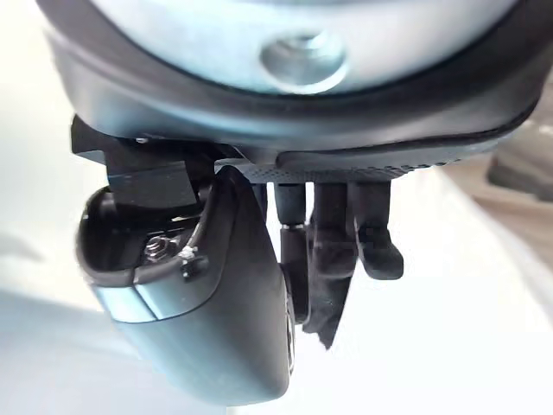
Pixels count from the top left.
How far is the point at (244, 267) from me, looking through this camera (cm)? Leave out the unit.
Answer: 6.0
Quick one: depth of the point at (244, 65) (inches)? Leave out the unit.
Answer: 1.7
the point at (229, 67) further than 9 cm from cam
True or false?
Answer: false
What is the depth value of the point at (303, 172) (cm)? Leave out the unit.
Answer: 8.1
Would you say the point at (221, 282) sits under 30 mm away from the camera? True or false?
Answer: false
